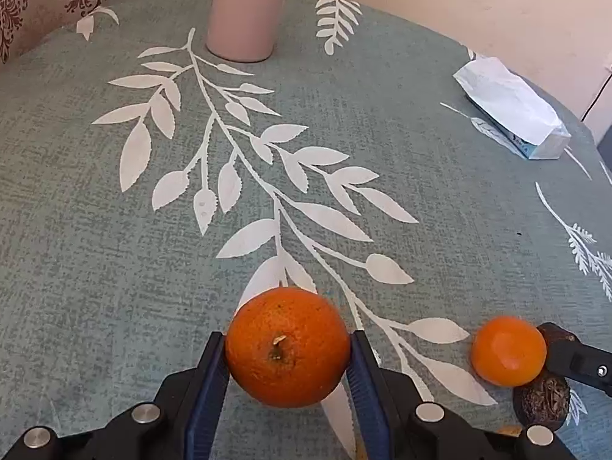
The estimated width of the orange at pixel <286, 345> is 3.6cm.
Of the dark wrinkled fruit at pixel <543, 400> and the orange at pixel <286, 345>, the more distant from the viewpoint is the dark wrinkled fruit.
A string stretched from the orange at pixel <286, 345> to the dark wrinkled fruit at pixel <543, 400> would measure 15.2cm.
